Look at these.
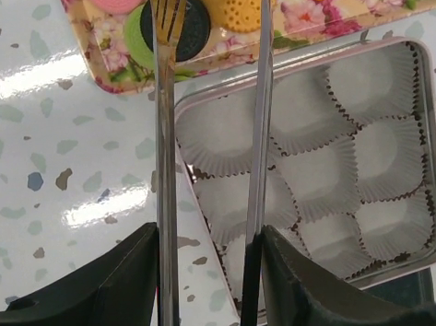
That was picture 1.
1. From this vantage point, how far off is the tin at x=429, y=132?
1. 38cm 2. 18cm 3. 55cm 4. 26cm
4
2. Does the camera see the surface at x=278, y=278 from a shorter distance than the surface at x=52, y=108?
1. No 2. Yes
2
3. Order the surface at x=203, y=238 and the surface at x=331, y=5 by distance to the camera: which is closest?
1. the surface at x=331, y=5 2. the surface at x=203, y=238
1
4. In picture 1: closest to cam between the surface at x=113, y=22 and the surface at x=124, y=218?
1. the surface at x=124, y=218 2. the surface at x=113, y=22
2
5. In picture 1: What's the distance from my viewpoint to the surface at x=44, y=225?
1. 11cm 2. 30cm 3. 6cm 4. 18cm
2
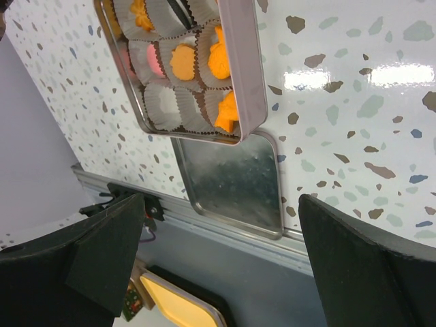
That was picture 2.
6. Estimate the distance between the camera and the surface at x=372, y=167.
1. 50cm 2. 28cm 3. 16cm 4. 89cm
2
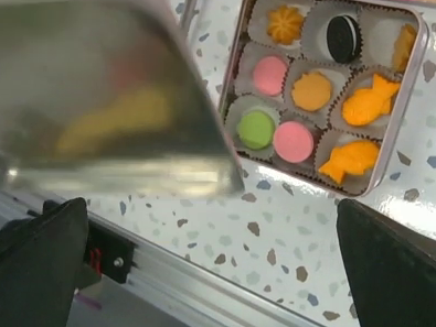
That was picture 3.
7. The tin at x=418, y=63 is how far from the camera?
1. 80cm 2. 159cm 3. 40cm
3
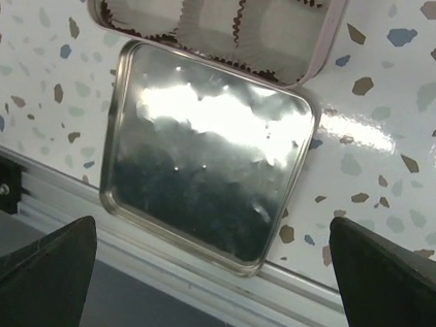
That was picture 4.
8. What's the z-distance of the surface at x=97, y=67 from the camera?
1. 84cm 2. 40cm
2
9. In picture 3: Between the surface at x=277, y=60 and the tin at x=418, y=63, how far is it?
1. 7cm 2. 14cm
2
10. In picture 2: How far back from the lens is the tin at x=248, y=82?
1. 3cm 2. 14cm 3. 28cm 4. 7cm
3
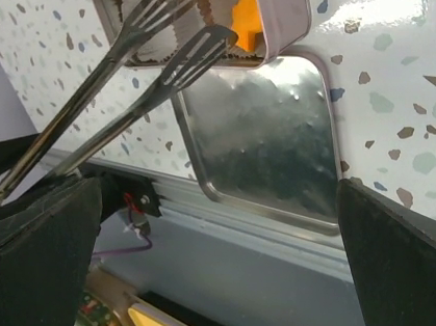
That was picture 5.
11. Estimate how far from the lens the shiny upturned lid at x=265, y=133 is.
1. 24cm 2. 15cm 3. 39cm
3
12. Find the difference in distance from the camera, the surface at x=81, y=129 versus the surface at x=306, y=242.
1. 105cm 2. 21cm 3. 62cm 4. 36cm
2
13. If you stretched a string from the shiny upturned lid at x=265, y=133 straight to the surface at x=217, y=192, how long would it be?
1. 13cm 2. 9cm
1
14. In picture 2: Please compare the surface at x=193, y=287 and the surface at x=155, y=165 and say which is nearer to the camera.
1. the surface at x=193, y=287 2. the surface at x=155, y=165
2
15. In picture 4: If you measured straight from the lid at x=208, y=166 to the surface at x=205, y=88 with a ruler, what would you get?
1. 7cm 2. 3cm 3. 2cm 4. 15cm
1
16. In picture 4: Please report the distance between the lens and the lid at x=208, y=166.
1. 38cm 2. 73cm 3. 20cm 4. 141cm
1
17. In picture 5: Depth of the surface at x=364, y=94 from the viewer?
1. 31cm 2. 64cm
1
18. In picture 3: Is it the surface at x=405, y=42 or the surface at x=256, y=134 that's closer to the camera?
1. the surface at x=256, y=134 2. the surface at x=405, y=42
2
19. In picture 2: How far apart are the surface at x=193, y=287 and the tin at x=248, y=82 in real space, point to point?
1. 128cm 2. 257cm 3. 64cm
3
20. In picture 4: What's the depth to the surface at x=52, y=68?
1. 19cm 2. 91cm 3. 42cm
3
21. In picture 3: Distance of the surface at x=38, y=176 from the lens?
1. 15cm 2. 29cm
2
